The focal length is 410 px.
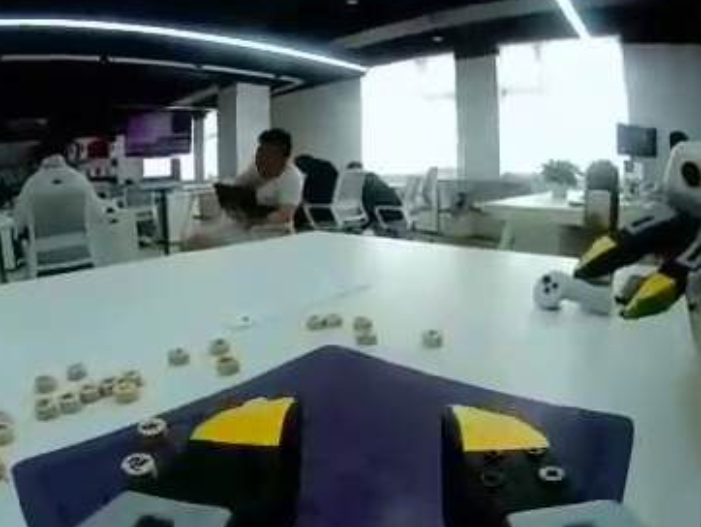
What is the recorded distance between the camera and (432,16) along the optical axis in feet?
12.960

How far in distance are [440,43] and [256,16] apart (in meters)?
2.439

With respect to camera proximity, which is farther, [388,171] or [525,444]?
[388,171]

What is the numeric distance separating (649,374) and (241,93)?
623.2cm

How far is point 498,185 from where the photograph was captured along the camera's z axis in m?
4.778

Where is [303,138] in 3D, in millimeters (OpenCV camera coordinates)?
(-792, -2050, 6499)

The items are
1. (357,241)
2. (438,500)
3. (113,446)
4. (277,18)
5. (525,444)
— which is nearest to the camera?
(525,444)

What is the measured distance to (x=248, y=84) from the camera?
570.8cm

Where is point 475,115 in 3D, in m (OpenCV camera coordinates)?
(1.599, -1.866, 4.793)

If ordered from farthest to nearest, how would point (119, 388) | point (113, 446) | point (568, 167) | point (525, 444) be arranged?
1. point (568, 167)
2. point (119, 388)
3. point (113, 446)
4. point (525, 444)

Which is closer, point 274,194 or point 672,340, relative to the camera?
point 672,340

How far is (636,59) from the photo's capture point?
3344 mm

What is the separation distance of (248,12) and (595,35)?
3928 millimetres

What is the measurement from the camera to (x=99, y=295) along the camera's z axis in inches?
27.66

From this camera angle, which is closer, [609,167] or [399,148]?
[609,167]

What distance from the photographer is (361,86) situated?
5698 millimetres

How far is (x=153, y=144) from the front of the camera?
9.621 feet

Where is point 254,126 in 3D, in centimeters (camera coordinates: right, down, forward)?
(-148.3, -206.8, 589.6)

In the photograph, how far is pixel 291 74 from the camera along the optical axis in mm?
5735

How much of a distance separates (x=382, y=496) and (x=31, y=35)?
16.501 feet

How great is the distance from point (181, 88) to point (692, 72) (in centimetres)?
711.8

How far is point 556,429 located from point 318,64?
599.2 cm

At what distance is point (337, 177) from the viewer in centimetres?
385.8
